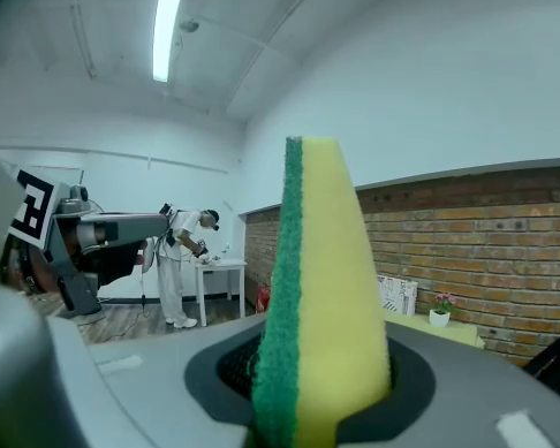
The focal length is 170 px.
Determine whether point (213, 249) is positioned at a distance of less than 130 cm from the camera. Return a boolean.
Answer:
false
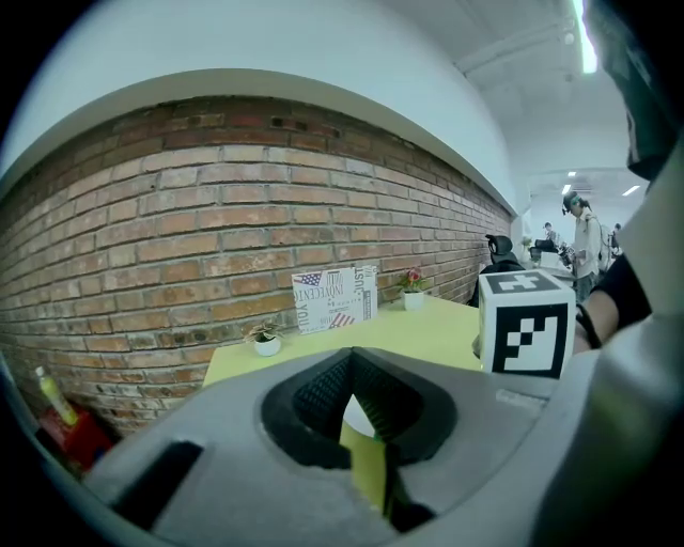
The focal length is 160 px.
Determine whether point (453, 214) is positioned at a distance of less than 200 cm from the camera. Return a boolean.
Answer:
true
